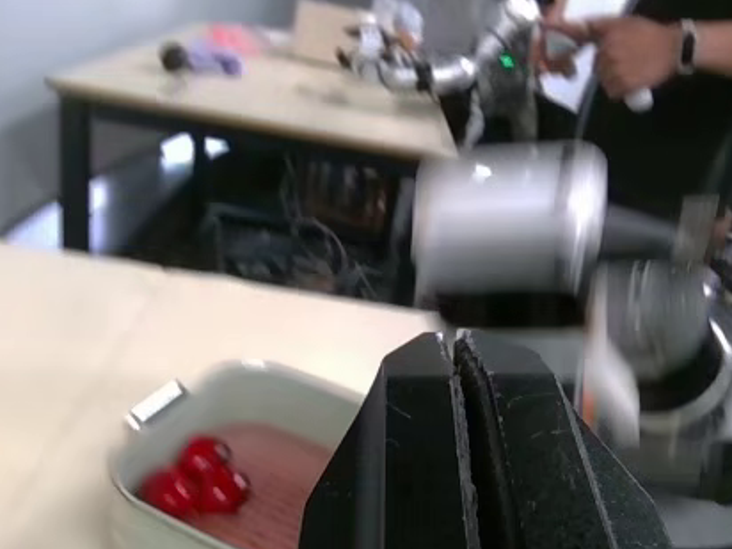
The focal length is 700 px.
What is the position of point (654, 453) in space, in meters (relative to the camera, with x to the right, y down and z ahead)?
(0.139, 0.086, 0.329)

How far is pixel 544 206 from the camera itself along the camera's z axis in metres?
0.17

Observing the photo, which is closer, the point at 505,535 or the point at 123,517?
the point at 505,535

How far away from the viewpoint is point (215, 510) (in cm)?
38.6

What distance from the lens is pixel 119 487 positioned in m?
0.33

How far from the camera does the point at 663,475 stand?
0.33 m

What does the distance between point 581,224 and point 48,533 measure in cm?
34.8

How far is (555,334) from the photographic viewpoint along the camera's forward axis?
0.649 ft

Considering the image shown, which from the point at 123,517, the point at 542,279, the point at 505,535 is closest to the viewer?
the point at 505,535

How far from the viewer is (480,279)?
0.18 metres

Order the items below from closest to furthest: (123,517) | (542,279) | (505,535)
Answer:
1. (505,535)
2. (542,279)
3. (123,517)

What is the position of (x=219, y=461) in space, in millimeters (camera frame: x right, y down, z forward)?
(-85, 109, 407)

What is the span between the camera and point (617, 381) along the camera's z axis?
19.3 cm

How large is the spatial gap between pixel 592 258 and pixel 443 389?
11.9 centimetres

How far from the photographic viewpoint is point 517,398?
72 mm

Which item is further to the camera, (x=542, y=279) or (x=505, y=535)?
(x=542, y=279)

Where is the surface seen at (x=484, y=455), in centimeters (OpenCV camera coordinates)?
(1.1, 1.7, 6.7)

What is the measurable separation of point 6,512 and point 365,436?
1.310ft

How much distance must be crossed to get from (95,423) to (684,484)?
366mm

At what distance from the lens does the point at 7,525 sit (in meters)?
0.39

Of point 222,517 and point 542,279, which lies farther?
point 222,517

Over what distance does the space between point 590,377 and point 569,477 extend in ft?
0.45

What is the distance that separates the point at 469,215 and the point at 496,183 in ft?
0.04
